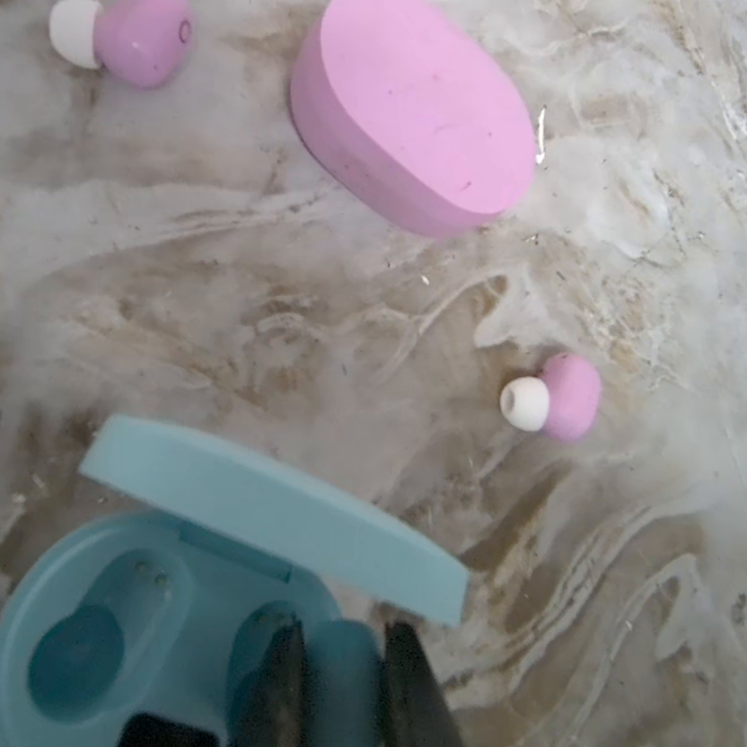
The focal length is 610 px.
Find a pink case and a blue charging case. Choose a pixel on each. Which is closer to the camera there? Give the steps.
Pink case: pixel (408, 111), depth ~ 12.7 cm
Blue charging case: pixel (145, 613), depth ~ 9.5 cm
Depths: 9.5 < 12.7
Closer to the camera: blue charging case
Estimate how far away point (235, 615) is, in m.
0.099
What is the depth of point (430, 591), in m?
0.081
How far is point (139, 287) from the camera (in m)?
0.121
